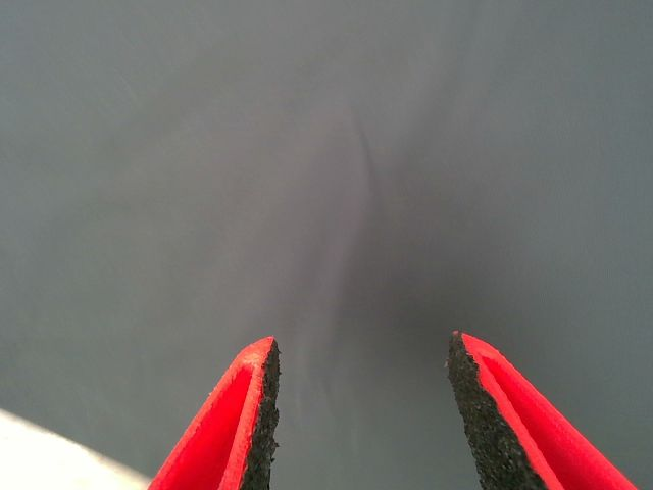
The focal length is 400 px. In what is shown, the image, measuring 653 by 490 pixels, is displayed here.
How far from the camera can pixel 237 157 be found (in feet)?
0.711

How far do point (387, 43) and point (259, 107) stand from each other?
0.074 meters

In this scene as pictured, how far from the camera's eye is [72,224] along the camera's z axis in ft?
0.737

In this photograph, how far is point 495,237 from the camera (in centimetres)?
23.3

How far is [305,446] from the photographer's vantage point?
27.4 centimetres

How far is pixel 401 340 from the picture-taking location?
251 mm

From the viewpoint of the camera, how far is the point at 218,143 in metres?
0.214

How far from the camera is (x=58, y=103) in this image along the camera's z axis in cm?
20.7

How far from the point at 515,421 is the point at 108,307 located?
240 mm

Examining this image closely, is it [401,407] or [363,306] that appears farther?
[401,407]

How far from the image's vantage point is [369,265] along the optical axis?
0.775 ft

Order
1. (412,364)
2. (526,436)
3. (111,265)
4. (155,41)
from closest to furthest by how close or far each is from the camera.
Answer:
1. (526,436)
2. (155,41)
3. (111,265)
4. (412,364)

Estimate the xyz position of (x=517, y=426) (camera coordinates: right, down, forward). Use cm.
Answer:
(3.2, 3.0, 6.6)

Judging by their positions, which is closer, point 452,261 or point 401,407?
point 452,261

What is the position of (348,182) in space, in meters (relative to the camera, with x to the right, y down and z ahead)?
(0.011, -0.040, 0.222)

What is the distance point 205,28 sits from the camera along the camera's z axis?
0.649ft

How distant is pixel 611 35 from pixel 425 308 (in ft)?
0.579

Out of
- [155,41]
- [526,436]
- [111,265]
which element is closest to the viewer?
[526,436]

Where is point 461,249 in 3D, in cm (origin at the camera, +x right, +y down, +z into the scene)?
(7.9, -0.2, 23.4)

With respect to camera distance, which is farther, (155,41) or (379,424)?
(379,424)

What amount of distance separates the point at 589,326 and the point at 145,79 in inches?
11.79

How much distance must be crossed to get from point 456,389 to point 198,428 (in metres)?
0.058

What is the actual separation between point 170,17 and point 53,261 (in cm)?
15.3
